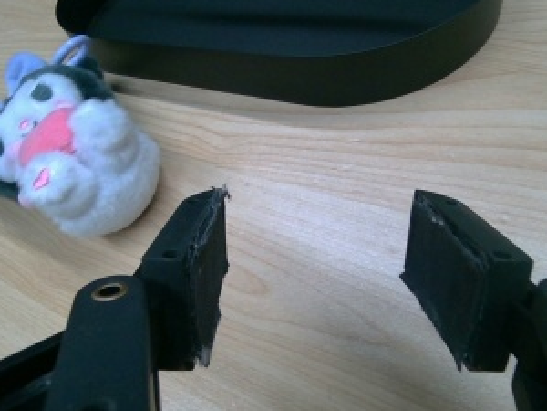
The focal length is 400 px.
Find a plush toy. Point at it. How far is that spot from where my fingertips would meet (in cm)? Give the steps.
Where the fingertips would meet: pixel (316, 236), depth ≈ 11.2 cm
Plush toy: pixel (72, 159), depth ≈ 15.8 cm
Forward = object depth − fingertip depth = 15.8 − 11.2 = 4.6 cm
Right of the fingertips ≈ -9.4 cm
Down from the fingertips ≈ -2.7 cm
Total distance = √(forward² + right² + down²) = √(4.6² + (-9.4)² + (-2.7)²) = 10.8 cm
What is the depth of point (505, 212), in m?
0.143
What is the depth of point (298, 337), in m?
0.137
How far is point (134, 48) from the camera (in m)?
0.227
